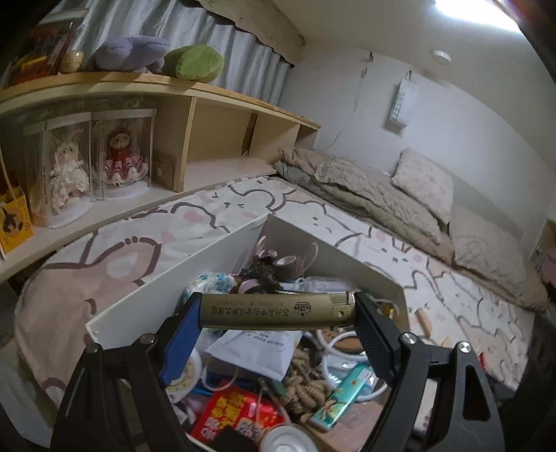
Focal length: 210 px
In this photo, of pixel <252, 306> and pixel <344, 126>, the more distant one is pixel <344, 126>.
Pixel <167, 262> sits 31.1 centimetres from the camera.
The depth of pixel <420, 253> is 71.6 centimetres.
